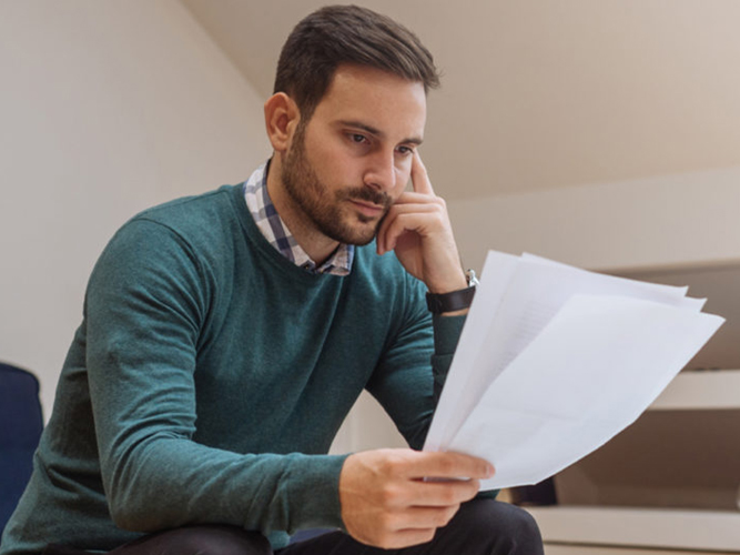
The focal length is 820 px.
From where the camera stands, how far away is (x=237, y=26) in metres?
2.56

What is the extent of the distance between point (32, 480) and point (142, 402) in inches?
11.8

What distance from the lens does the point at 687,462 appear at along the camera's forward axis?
3.70 metres

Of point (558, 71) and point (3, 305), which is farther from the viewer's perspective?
point (558, 71)

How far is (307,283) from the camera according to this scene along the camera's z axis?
112 cm

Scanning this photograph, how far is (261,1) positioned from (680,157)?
4.59ft

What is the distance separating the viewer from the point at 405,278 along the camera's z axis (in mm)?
1227

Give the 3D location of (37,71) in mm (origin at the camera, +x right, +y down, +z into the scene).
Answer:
(-779, -482, 1902)

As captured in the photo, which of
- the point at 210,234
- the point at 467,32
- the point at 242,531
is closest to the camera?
the point at 242,531

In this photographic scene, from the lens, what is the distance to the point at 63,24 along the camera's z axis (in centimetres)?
201

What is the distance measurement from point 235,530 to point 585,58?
2.02m

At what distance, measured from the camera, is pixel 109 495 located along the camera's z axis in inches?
31.4

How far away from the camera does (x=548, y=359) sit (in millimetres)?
631

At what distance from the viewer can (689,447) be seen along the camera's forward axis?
362 cm

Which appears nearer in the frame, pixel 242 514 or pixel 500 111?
pixel 242 514

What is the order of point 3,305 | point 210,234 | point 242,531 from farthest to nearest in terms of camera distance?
1. point 3,305
2. point 210,234
3. point 242,531

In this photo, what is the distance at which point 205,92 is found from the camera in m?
2.53

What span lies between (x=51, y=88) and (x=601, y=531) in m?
2.14

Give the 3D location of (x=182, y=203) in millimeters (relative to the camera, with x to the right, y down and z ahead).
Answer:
(-239, -94, 1042)

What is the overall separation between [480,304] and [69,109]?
5.33 feet

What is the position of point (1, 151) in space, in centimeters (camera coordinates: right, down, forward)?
(-80, -27, 177)

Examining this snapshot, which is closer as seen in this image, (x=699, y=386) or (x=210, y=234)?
(x=210, y=234)

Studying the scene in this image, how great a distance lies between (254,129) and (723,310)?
72.0 inches
